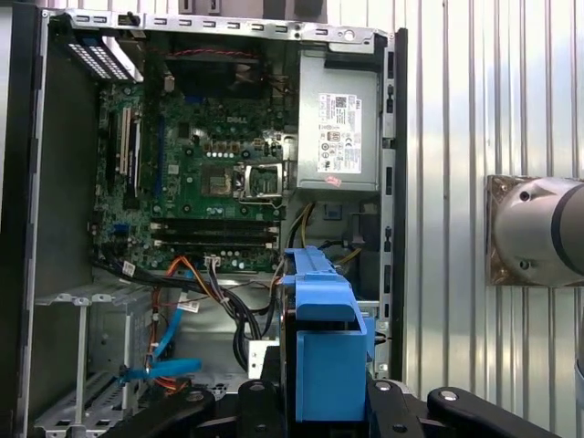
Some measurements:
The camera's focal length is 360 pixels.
what is distance of the blue carrier near x=324, y=347 to the camera -> 0.109 m
Which one is farther, camera-wise: the point at x=440, y=265 or the point at x=292, y=339? -> The point at x=440, y=265
depth of the point at x=411, y=408 -> 0.111 m
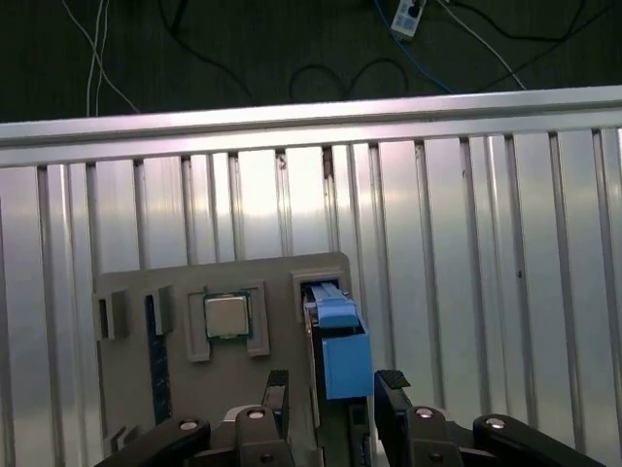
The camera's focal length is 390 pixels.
what is distance of the tray near x=224, y=275 to the camera -> 0.314 m
Which one is farther, camera-wise: the point at x=497, y=222 or the point at x=277, y=74? -> The point at x=277, y=74
depth of the point at x=216, y=159 -> 0.327 m
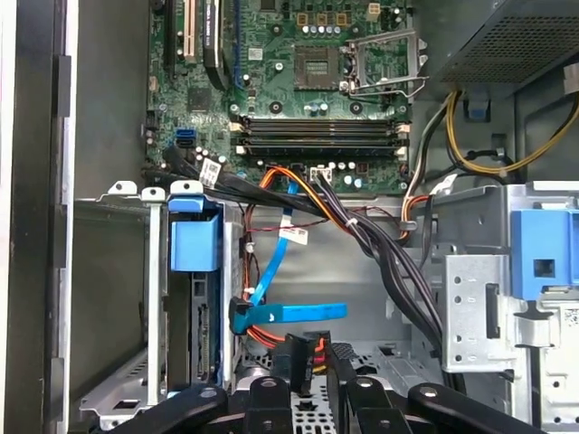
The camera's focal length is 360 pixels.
what is distance of the black power connector near x=298, y=348 to the camera -> 0.160 m
Which one is farther, camera-wise: the disk near x=194, y=312 or the point at x=333, y=94? -> The point at x=333, y=94
depth of the point at x=353, y=344 -> 0.341 m
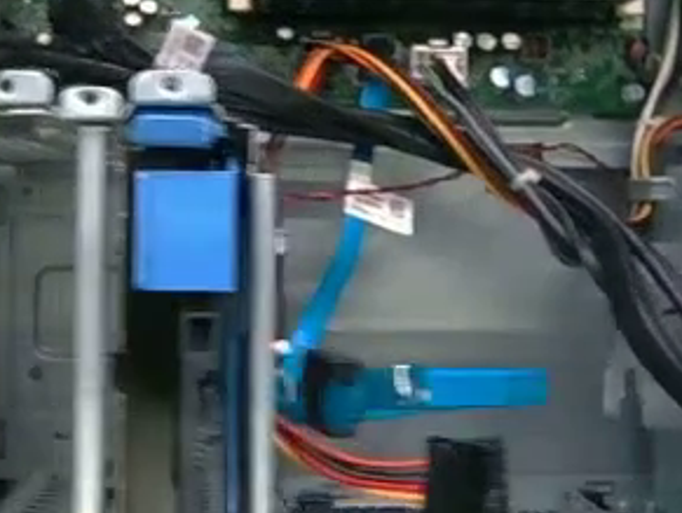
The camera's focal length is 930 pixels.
what is distance of the point at x=493, y=244 to the camera -> 0.368 m
Which one is farther, camera-wise: the point at x=57, y=242 or the point at x=120, y=361? -> The point at x=57, y=242
depth of the point at x=29, y=219 -> 0.346 m
